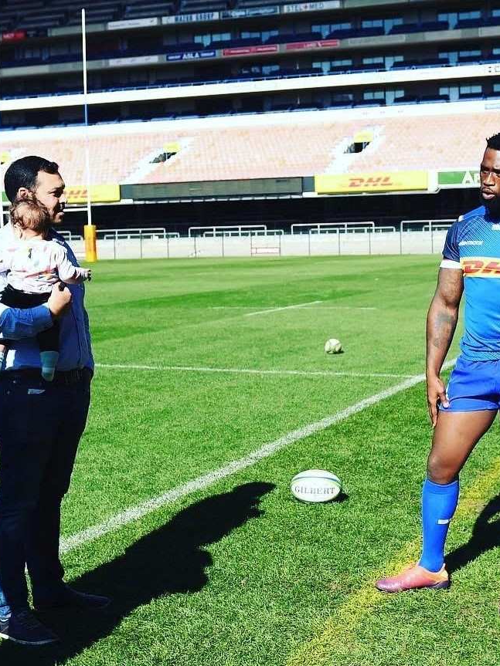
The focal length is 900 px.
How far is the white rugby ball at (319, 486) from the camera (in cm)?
614.1
